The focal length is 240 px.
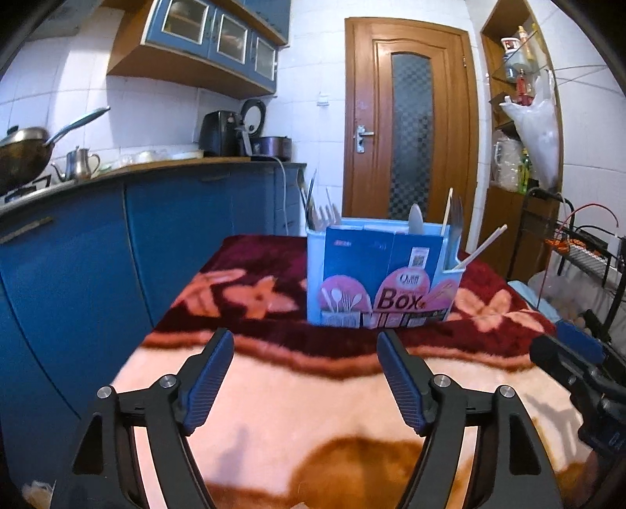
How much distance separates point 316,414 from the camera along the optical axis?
0.525 feet

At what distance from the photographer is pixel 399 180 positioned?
4.423 ft

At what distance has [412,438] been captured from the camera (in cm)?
13.2

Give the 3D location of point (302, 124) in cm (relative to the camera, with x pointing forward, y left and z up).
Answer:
(141.0, 3.7, 95.4)

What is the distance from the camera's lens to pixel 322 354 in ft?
0.720

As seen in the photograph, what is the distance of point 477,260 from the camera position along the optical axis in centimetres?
44.6

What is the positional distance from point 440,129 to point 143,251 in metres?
1.597

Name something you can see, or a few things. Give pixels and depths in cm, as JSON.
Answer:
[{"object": "utensil box", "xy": [382, 278], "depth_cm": 23.1}, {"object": "flowered blanket", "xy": [313, 411], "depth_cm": 16.2}]

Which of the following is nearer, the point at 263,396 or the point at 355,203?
the point at 263,396

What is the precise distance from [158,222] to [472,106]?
173.5cm

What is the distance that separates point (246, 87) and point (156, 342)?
1.561m

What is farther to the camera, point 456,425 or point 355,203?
point 355,203

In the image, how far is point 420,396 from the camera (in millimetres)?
66

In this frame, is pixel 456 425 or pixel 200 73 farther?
pixel 200 73

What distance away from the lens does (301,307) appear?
1.020 feet

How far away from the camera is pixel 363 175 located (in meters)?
1.402

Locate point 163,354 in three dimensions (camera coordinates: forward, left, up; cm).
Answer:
(20.3, 14.7, -8.8)

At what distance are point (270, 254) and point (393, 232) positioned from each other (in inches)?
11.27
